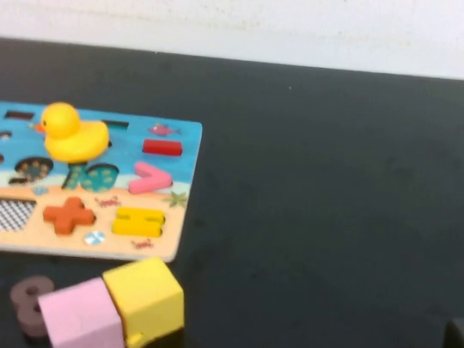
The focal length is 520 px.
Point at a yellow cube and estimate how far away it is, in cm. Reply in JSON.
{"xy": [147, 296], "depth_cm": 28.2}
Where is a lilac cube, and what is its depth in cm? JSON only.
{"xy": [80, 326], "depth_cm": 26.4}
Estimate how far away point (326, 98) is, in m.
0.534
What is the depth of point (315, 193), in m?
0.419
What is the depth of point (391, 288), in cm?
35.4
